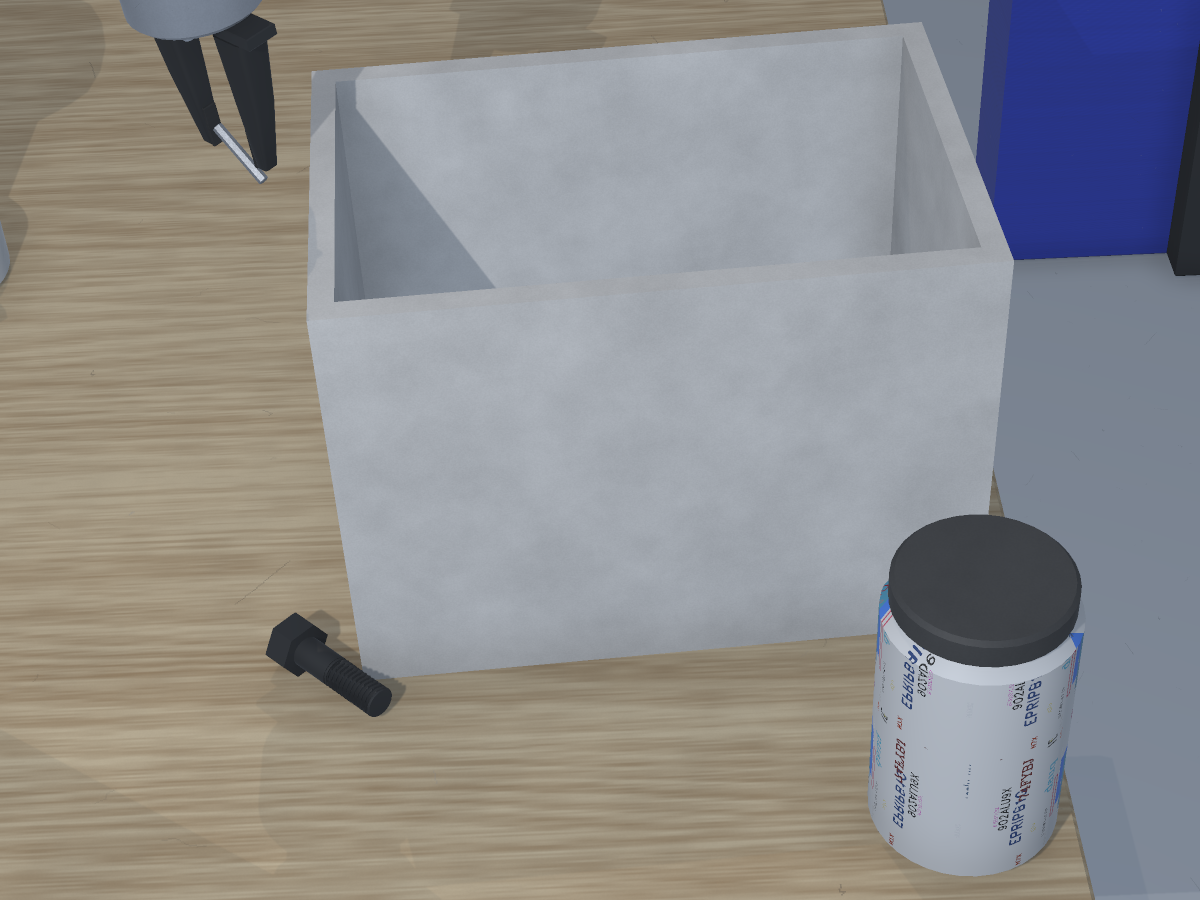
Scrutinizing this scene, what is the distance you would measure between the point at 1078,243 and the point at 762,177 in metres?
1.604

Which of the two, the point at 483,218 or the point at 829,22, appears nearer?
the point at 483,218

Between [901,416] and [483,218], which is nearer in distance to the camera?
[901,416]

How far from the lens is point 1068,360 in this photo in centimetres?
252.5

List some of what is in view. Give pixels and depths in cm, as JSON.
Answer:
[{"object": "bolt", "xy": [325, 664], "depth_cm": 105.6}]

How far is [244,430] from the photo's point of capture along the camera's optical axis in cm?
121.9

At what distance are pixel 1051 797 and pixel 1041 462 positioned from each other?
58.15 inches

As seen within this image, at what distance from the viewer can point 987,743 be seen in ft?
2.974

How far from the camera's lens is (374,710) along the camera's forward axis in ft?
3.424

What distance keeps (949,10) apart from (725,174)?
82.44 inches

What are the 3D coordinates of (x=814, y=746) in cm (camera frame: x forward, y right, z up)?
(103.0, 10.0, -13.8)

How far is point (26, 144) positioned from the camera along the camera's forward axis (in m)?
1.446

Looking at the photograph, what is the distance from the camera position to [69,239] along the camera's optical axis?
136.3cm

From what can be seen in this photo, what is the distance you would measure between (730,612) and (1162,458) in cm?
143.7

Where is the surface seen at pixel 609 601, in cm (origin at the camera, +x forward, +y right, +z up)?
(105.3, 0.5, -7.2)

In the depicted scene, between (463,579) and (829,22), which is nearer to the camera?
(463,579)

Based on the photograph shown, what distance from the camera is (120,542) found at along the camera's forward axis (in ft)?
3.788

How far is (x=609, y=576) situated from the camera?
41.02 inches
